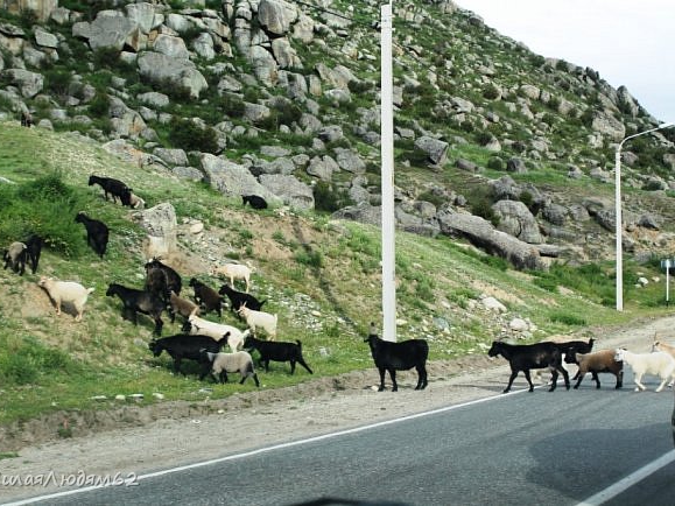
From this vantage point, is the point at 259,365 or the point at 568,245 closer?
the point at 259,365

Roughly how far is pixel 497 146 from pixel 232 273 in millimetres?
60758

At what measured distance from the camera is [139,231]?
22178 mm

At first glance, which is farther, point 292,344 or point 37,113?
point 37,113

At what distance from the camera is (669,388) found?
14848 mm

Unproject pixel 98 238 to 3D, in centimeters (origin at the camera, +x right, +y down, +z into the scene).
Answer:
(-600, -37, 2007)

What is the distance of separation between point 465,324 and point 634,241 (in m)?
37.3

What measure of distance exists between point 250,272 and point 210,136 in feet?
115

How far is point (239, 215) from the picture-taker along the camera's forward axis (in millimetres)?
26501

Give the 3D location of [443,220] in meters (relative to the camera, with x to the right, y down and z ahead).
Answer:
(6.00, -1.81, 44.98)

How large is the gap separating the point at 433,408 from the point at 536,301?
21.0 meters

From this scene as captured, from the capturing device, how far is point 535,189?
201 ft

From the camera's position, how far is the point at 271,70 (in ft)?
246

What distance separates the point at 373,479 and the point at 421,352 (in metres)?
8.32

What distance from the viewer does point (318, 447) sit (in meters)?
9.77

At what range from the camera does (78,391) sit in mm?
13307

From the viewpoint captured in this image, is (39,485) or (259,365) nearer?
(39,485)

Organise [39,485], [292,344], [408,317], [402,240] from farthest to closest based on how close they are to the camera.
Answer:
[402,240] → [408,317] → [292,344] → [39,485]

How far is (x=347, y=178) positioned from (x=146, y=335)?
39674mm

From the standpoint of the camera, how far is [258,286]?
2251cm

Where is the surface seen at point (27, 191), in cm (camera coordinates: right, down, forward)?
(-809, -160, 2086)

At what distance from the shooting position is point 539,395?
14.7m

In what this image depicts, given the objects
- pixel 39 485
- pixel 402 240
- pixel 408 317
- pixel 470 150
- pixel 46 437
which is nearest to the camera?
pixel 39 485
